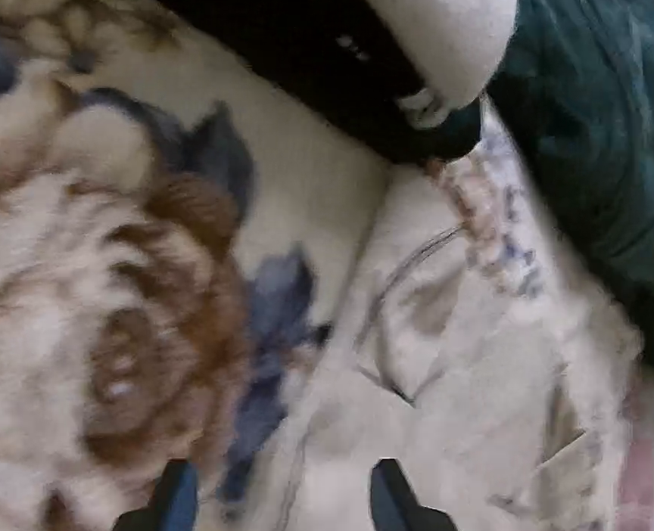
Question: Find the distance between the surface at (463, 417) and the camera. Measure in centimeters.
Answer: Roughly 25.1 centimeters

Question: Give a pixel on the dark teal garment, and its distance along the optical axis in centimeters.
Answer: (633, 137), 38.7 centimeters

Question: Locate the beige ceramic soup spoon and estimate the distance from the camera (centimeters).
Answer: Not in view

